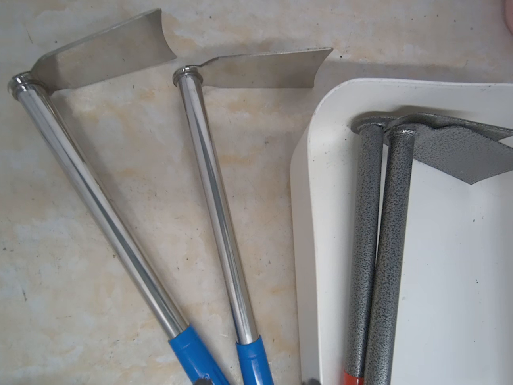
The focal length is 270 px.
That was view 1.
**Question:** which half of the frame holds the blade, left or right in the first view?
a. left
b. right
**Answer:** a. left

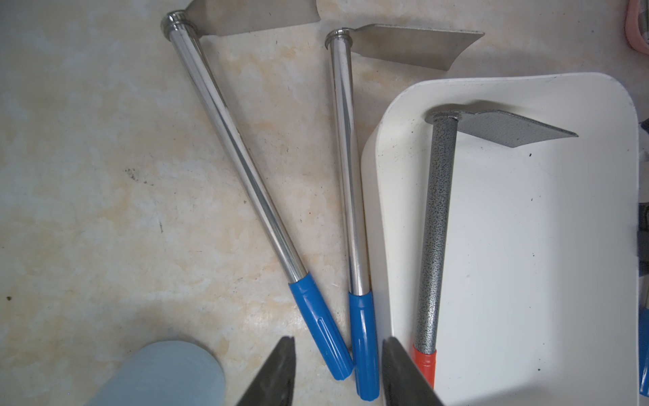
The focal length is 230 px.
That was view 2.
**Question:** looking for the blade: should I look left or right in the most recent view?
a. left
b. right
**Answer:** a. left

